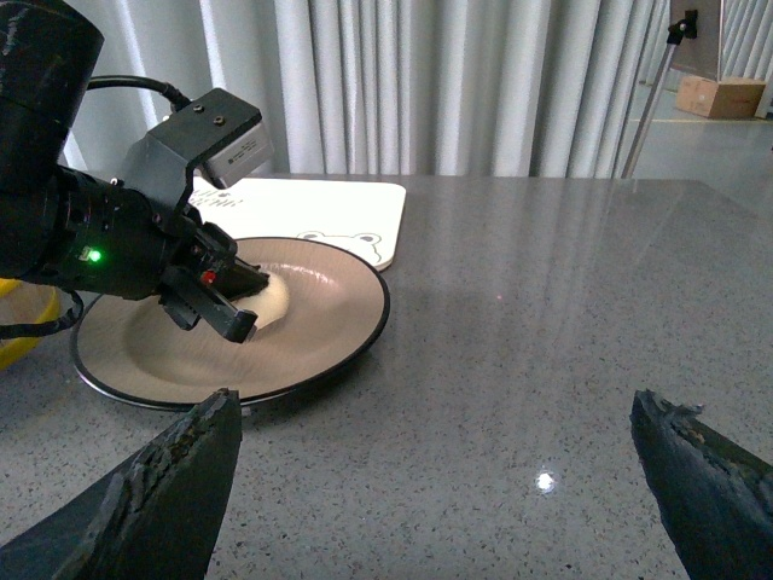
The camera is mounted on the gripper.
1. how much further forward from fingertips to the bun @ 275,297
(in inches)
About 8.9 in.
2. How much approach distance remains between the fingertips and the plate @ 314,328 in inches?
About 9.3 in.
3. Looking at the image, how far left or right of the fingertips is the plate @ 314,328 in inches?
Left: 2.6 in.
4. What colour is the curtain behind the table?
Light grey
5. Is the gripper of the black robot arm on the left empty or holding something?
It is holding a pale, rounded object.
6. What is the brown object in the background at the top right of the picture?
It is a cardboard box.
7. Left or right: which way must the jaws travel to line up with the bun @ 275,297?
Left.
